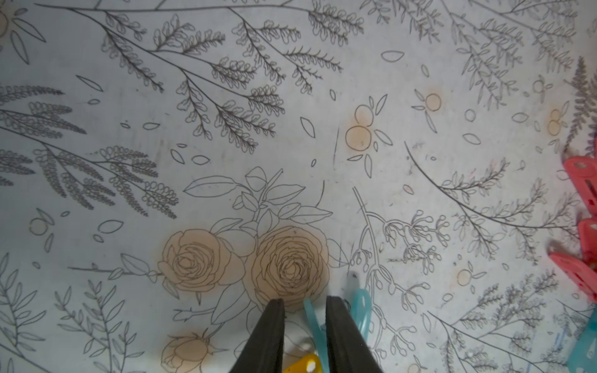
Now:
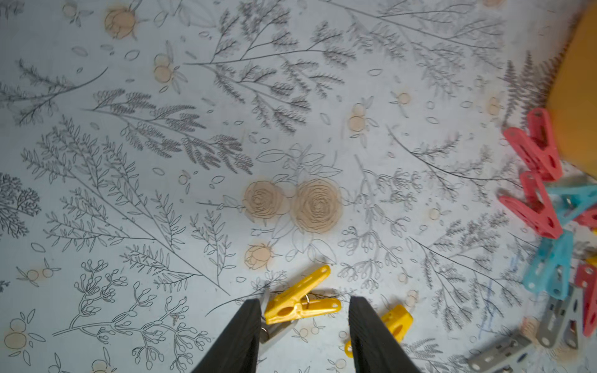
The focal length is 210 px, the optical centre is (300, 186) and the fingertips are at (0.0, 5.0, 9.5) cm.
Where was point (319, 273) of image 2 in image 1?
out of view
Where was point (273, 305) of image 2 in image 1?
out of view
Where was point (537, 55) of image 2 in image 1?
out of view
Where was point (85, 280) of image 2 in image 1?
out of view
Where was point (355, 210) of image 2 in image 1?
[350, 275]
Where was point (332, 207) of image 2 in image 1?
[313, 271]
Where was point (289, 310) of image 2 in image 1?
out of view
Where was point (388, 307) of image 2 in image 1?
out of view
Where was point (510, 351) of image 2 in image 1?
out of view
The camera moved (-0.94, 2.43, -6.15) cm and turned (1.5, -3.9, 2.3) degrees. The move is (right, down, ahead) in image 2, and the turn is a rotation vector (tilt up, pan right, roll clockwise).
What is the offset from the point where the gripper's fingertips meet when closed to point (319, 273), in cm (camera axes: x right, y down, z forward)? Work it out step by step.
Same point in image 1: out of view, so can't triangulate
Depth by eye: about 15.2 cm
Right of the camera: about 1.4 cm
Down from the camera: about 5.9 cm
From the fingertips = (right, down, depth) - fingertips = (1.4, 5.9, 15.2) - (0.0, 5.0, 9.5) = (1.4, 0.9, 5.7) cm
Between the fingers? no
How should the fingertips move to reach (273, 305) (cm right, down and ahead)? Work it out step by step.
Same point in image 1: out of view, so can't triangulate
Depth by eye: about 14.5 cm
Right of the camera: about -1.9 cm
Down from the camera: about 7.7 cm
From the fingertips = (right, down, depth) - fingertips = (-1.9, 7.7, 14.5) - (0.0, 5.0, 9.5) = (-1.9, 2.7, 5.0) cm
Between the fingers? no
